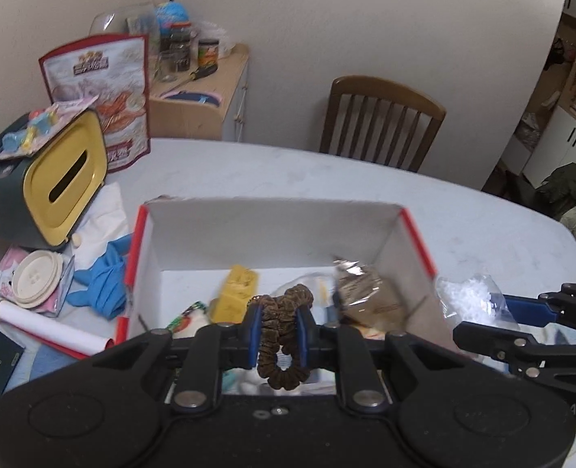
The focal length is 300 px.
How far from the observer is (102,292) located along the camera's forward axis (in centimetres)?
27.8

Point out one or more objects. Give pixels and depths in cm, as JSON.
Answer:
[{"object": "snack bag", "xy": [105, 94], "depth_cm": 35.3}, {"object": "brown scrunchie", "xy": [281, 338], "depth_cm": 14.6}, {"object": "open red box", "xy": [271, 224], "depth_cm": 31.5}, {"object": "white lid", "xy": [37, 277], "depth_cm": 27.0}, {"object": "yellow-fronted tissue holder", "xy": [44, 175], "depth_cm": 26.1}, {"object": "brown packet", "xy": [369, 293], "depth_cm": 28.4}]

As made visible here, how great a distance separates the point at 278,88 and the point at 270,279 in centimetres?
92.8

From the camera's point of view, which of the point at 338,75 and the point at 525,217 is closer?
the point at 525,217

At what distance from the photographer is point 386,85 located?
3.084ft

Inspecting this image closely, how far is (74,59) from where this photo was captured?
29.6 centimetres

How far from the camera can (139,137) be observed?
44.8 cm

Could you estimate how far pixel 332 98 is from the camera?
0.96 m

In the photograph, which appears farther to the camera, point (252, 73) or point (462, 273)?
point (252, 73)

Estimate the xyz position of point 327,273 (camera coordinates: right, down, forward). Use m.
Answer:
(0.050, 0.049, 0.375)

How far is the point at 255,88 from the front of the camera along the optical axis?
1.05 metres

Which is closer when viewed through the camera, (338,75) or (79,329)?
(79,329)

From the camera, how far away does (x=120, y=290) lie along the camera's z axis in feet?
0.93

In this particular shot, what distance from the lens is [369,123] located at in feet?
3.55

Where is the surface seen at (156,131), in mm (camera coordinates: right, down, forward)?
(-255, -202, 528)

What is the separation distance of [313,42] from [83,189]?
920mm

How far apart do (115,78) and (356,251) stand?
1.375 ft

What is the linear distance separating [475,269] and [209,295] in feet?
1.35
